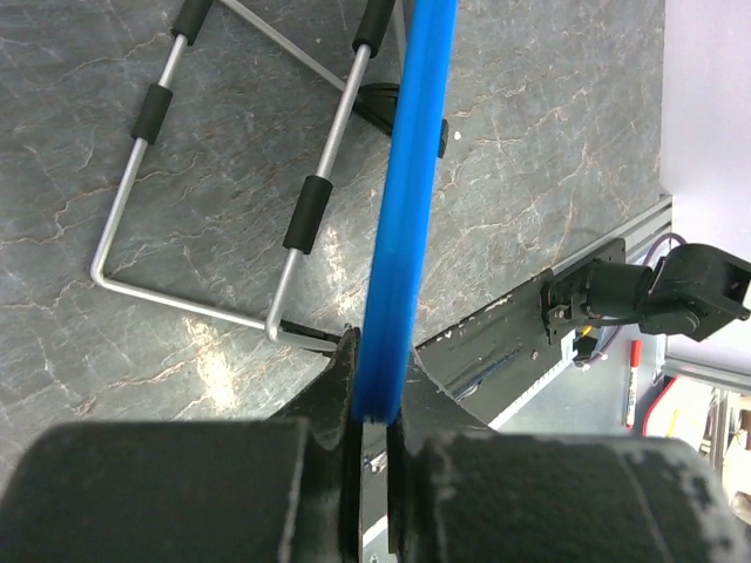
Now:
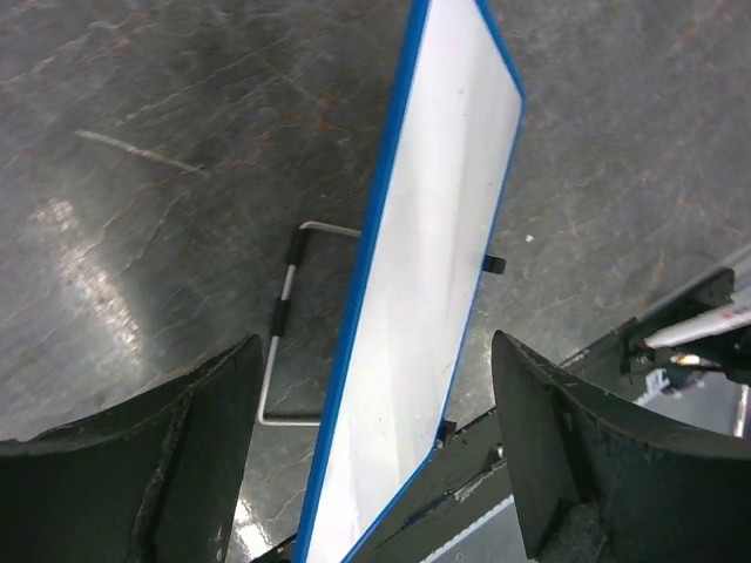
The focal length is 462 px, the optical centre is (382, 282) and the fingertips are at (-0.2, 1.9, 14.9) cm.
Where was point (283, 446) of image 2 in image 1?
[123, 348]
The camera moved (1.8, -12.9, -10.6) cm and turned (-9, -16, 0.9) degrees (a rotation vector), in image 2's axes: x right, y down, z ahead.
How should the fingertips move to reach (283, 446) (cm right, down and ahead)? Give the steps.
Same point in image 1: (123, 348)
Lens distortion: small
Without the rotation = (123, 348) rotated by (9, 16, -0.9) degrees = (275, 274)
Shift in y = 274 - 446 = -172 px
Pixels from centre = 274 - 282 = -8 px
Depth = (focal length * move down - pixels from centre * move ahead) / shift = (462 * (-12.9) - (-8) * (-10.6)) / (-172) = (-5959.8 - 84.8) / (-172) = -6044.6 / (-172) = 35.1 cm
Right of the camera = (x - centre x) * depth / focal length = (283 - 382) * 35.1 / 462 = -7.5 cm
Down from the camera = (y - centre y) * depth / focal length = (446 - 282) * 35.1 / 462 = 12.5 cm
From the fingertips = (right, down, depth) - fingertips = (-7.5, 12.5, 35.1) - (-0.2, 1.9, 14.9) = (-7.3, 10.6, 20.2) cm
Would closing now pinch that exact spot? no
